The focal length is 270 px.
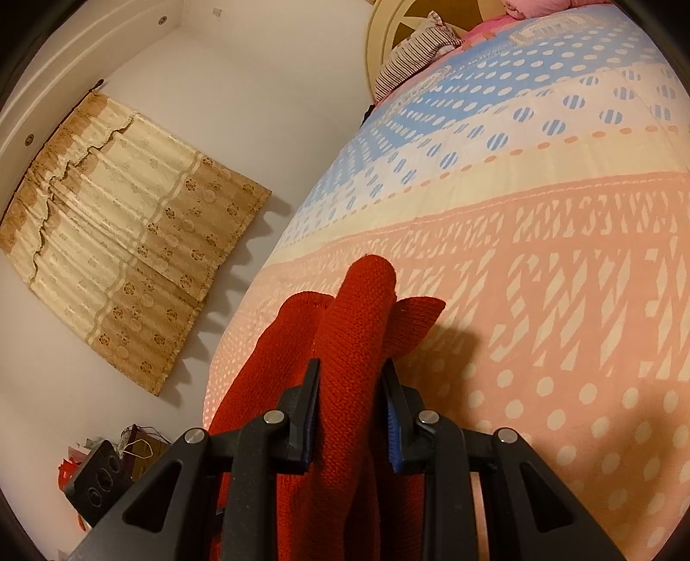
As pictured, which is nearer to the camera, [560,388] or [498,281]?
[560,388]

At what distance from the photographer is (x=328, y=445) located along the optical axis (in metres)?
0.077

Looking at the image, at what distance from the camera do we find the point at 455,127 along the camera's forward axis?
31.6 cm

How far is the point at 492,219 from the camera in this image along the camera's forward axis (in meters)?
0.187

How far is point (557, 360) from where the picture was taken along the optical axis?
0.101 meters

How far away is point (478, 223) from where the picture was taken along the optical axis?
0.198 m

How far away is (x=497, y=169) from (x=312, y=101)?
218.4 centimetres

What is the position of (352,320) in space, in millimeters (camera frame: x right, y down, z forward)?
(2, 9, 101)

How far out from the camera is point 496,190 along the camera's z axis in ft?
0.645

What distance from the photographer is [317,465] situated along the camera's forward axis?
0.073 metres

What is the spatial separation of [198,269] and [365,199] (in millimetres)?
1326

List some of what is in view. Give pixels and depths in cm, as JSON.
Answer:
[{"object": "garment", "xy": [352, 328], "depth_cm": 9.9}]

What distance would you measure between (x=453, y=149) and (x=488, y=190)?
123mm

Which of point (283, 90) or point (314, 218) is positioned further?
point (283, 90)

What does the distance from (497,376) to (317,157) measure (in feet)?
6.703

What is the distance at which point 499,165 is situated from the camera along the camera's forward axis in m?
0.206

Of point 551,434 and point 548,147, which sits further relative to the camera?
point 548,147

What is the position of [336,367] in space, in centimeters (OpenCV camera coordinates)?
(-0.4, 2.4, 9.1)
